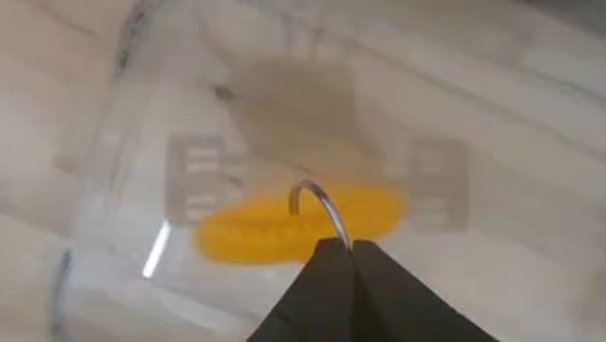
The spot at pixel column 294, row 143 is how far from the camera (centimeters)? around 18.5cm
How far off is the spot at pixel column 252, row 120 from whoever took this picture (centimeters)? around 18.4cm
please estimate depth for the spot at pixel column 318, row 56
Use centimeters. around 18.2cm
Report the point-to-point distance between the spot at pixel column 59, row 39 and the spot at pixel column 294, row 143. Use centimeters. around 8.3cm
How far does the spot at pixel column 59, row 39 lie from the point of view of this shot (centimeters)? around 18.0cm
